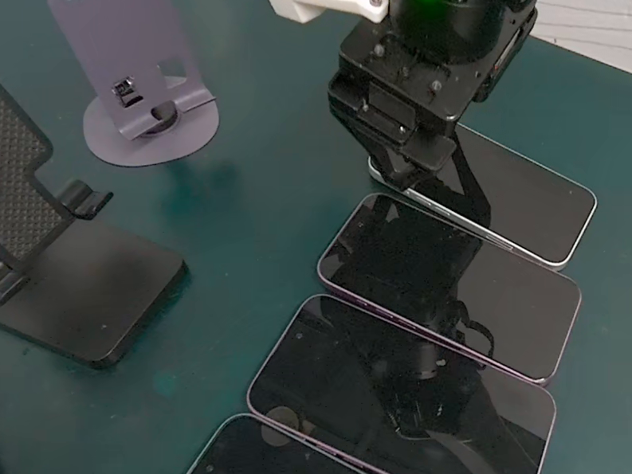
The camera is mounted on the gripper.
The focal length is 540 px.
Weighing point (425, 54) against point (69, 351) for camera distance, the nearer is point (425, 54).
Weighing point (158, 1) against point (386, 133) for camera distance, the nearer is point (386, 133).
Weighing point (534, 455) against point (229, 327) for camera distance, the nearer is point (534, 455).
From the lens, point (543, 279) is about 302 mm away.
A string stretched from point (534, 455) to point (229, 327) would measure 175 mm.
